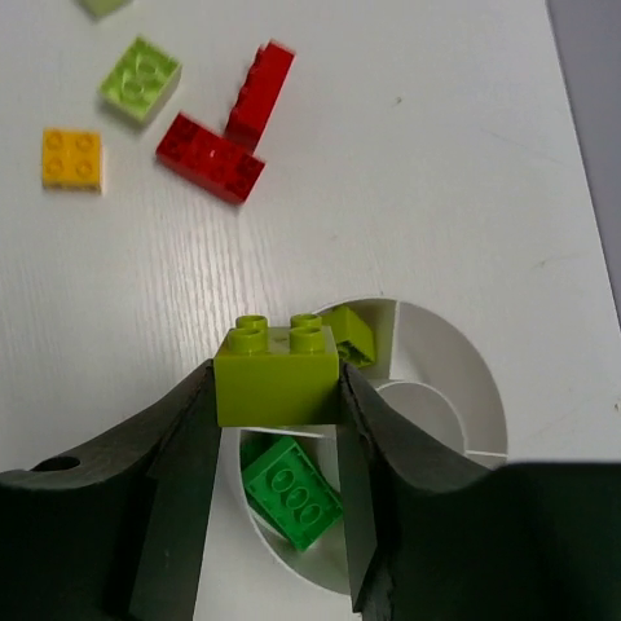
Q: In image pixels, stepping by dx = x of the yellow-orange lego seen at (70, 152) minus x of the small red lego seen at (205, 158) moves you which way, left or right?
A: left
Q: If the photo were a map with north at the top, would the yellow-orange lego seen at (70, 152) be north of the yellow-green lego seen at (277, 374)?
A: yes
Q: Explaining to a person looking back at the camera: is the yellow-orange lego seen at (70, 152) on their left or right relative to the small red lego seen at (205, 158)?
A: right
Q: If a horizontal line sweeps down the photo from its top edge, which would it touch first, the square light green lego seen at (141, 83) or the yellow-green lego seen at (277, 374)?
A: the square light green lego
